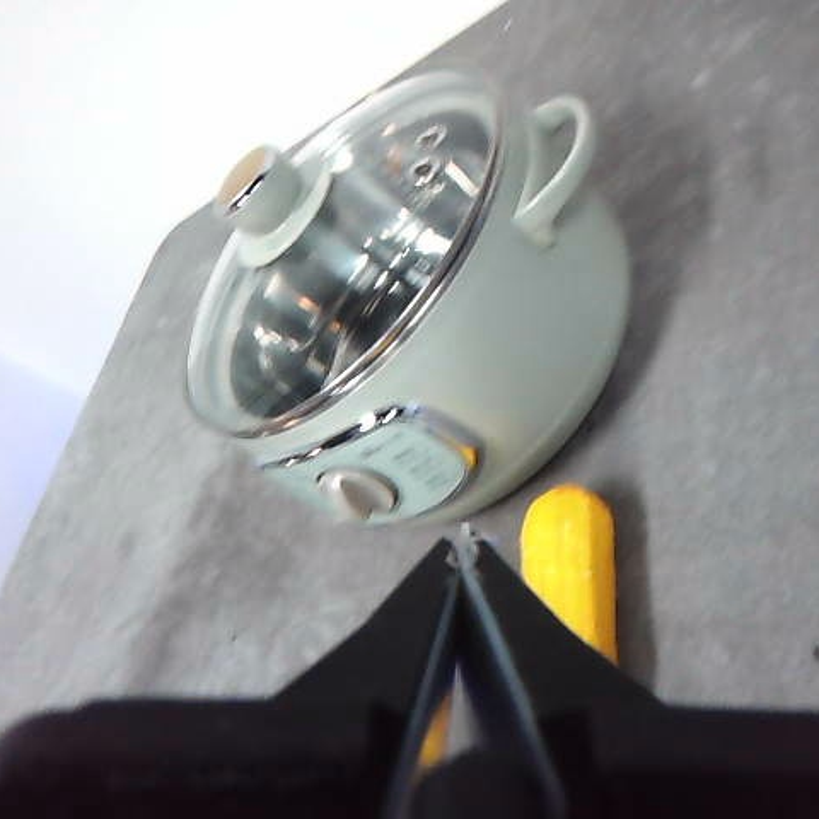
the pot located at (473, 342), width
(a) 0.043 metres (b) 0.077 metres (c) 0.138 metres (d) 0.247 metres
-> (d) 0.247 metres
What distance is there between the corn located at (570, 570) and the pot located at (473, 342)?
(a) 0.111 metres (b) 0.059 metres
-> (a) 0.111 metres
